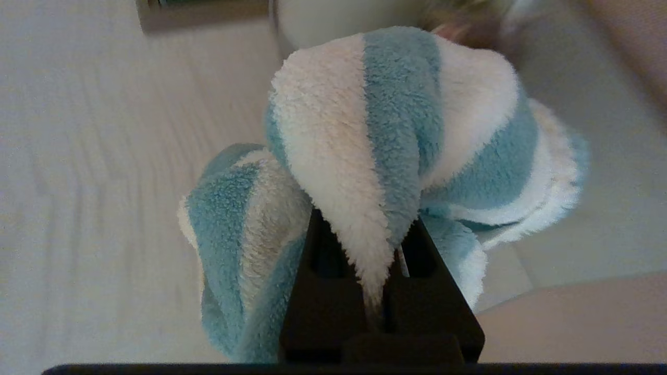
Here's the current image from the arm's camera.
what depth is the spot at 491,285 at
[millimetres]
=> 294 millimetres
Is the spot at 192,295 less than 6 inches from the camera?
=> no
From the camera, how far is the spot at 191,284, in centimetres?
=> 25.9 centimetres
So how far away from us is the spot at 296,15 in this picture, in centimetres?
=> 23.8 centimetres
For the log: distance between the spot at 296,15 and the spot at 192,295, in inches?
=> 8.8 inches
